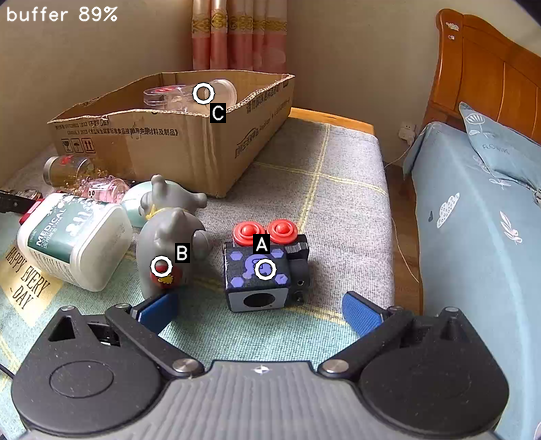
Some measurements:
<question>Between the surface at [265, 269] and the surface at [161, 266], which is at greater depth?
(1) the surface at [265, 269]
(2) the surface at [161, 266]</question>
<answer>1</answer>
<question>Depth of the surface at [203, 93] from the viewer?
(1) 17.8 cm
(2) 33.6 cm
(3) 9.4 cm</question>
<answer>2</answer>
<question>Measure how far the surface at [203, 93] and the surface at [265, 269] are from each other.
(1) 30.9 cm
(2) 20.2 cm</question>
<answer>1</answer>
